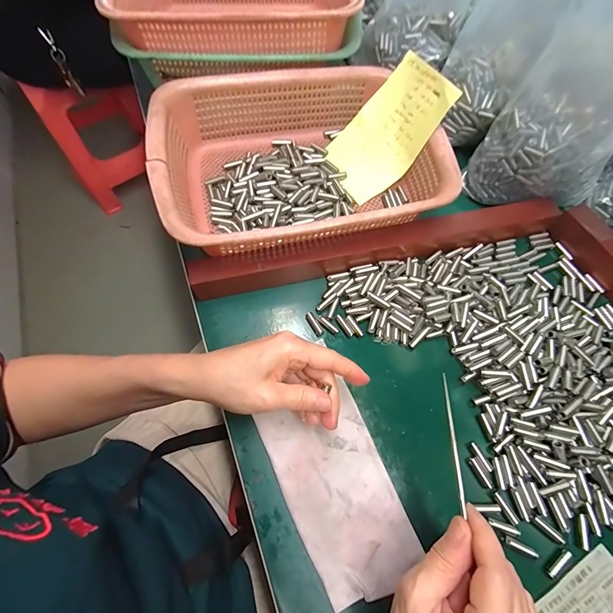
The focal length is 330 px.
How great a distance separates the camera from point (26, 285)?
1.306m

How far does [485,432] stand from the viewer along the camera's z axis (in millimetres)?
294

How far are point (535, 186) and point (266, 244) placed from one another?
0.296 meters

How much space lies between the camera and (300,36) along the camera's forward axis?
1.218 ft

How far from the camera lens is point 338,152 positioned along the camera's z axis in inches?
16.77

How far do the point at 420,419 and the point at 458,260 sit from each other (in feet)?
0.578

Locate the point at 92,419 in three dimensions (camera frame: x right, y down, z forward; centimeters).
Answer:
(-18.1, 9.6, 27.9)

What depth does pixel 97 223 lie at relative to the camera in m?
1.317

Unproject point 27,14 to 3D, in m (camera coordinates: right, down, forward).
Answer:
(-0.635, -0.666, 0.750)

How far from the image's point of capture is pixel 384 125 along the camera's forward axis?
0.397 meters

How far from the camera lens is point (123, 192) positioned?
1270mm

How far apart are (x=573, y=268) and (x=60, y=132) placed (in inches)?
51.98

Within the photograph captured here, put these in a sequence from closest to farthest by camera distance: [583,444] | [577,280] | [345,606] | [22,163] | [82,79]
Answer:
[345,606] → [583,444] → [577,280] → [82,79] → [22,163]

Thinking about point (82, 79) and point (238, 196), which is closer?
point (238, 196)

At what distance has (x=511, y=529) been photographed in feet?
0.854

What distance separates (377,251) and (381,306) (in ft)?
0.209

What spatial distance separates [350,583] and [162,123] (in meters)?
0.439

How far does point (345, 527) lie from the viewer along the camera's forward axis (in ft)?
0.851

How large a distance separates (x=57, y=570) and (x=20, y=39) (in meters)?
1.153

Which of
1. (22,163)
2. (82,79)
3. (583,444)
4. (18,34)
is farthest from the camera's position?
(22,163)

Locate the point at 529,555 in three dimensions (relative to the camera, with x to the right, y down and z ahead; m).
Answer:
(0.171, 0.191, 0.252)

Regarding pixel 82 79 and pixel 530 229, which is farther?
pixel 82 79

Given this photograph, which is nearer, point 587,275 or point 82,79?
point 587,275
